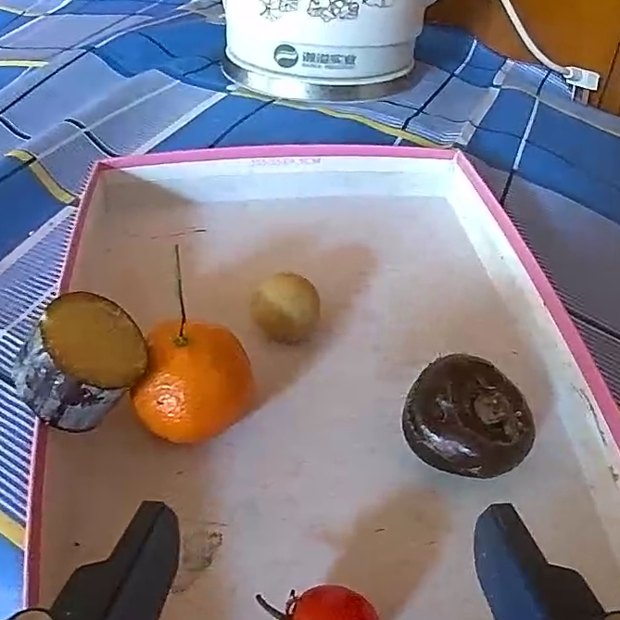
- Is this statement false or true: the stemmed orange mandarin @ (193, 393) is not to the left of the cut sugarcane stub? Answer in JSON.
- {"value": "true"}
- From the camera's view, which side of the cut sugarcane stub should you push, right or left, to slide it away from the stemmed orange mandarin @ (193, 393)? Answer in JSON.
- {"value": "right"}
